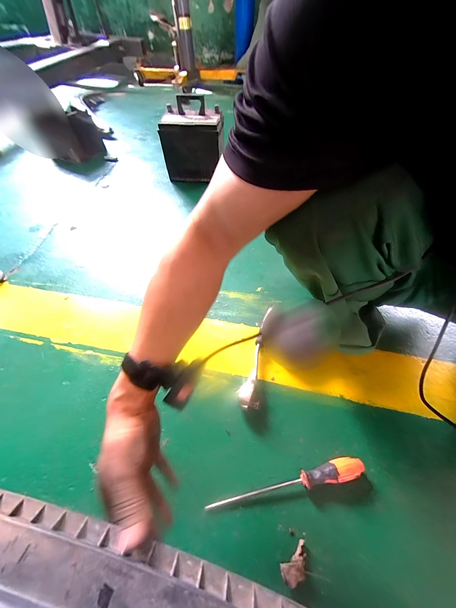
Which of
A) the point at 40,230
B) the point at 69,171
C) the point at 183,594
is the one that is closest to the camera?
the point at 183,594

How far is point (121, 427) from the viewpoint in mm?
255

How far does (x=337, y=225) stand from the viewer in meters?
0.191

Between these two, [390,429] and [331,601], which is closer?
[331,601]

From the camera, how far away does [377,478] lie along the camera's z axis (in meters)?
0.401

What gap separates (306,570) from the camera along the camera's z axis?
1.078 feet

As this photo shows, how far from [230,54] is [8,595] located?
103.10 inches

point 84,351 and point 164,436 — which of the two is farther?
point 84,351

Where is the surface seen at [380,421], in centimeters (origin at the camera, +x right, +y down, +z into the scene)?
(30.5, 23.6, 44.7)

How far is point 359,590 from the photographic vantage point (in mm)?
319

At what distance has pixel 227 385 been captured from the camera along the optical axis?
1.601ft

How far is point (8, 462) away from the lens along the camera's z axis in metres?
0.412

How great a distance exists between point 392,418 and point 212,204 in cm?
53.1

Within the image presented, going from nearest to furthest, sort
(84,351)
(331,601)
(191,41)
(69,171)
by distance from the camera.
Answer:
(331,601)
(84,351)
(69,171)
(191,41)

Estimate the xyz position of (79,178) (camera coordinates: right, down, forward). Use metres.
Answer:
(-0.650, -0.548, 0.977)

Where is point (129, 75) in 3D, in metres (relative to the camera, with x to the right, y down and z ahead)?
(-0.837, -1.933, 1.891)

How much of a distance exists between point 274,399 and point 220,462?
0.157 m

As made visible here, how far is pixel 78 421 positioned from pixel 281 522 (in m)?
0.417

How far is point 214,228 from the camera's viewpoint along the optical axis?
0.239 m

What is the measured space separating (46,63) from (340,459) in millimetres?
2235

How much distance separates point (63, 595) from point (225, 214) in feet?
1.171

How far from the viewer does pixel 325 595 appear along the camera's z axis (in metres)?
0.312

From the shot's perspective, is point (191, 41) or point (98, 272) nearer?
point (98, 272)
